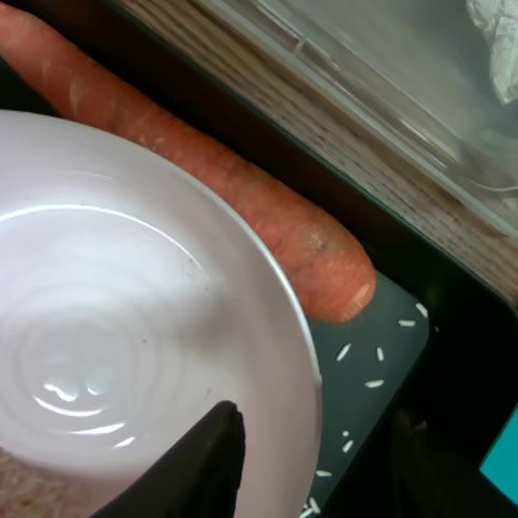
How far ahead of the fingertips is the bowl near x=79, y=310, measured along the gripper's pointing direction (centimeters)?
3.7 centimeters

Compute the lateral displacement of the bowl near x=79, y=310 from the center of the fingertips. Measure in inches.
Left 2.5 inches

